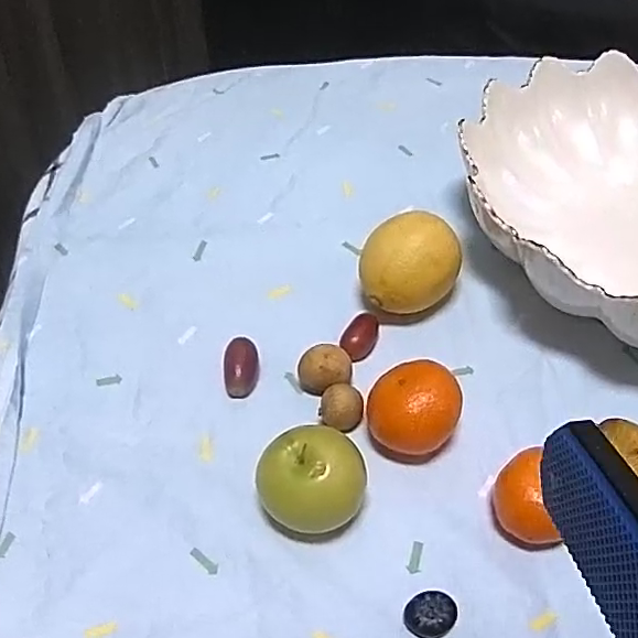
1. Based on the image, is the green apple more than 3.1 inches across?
no
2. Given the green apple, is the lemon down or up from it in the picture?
up
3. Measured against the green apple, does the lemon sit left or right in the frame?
right
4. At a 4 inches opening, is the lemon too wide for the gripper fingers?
no
